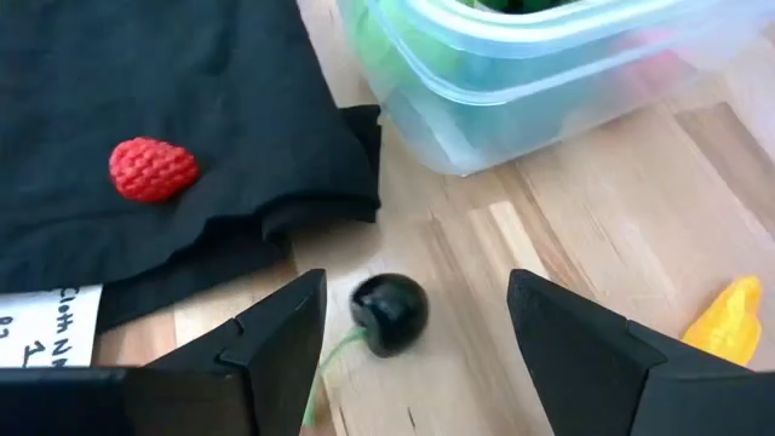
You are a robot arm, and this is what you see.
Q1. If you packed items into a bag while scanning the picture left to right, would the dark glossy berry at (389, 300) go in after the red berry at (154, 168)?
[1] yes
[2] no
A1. [1] yes

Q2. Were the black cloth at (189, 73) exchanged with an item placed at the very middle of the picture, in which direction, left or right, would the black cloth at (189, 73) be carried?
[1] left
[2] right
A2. [2] right

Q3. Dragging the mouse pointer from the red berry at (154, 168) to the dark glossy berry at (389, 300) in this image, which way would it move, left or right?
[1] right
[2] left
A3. [1] right

